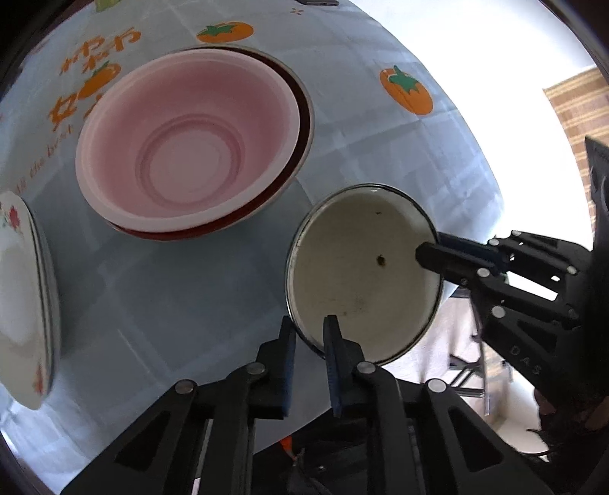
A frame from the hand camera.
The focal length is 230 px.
Please report the distance between the lens and the spot at (292, 326). Give it in millimeters. 108
Please report the distance between the lens and the spot at (246, 377). Give it in millimeters. 69
Please report the distance between the lens and the spot at (118, 351). Give it in millimeters. 119
Please report the distance between the lens and the spot at (122, 198). Give it in millimeters. 87
